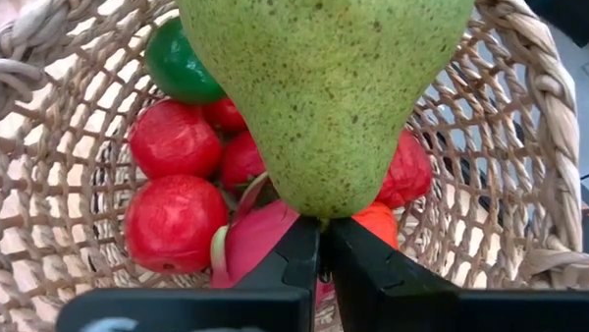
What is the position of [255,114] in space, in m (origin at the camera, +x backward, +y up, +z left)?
(-0.085, 0.014, 0.010)

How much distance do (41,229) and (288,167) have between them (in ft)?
0.623

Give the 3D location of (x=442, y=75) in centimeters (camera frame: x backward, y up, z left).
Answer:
(-26.7, 7.6, -12.4)

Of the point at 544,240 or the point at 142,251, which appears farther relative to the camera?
the point at 142,251

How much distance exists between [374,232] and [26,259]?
229 mm

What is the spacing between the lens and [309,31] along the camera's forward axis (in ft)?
0.220

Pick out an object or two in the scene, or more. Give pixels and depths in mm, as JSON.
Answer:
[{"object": "green pear", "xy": [324, 83], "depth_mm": 73}]

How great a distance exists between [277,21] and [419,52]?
0.113ft

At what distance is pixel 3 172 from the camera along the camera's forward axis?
164mm

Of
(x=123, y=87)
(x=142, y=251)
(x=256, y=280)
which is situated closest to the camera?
(x=256, y=280)

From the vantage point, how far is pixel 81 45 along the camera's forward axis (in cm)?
17.0

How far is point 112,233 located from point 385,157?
0.835 ft

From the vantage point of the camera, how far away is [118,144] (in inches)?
10.80

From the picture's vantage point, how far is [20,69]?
0.142 metres

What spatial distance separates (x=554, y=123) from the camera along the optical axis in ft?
0.441

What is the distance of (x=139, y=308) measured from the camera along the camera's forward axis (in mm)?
35

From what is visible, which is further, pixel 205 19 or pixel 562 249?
pixel 562 249

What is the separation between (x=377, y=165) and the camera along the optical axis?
8.9 cm
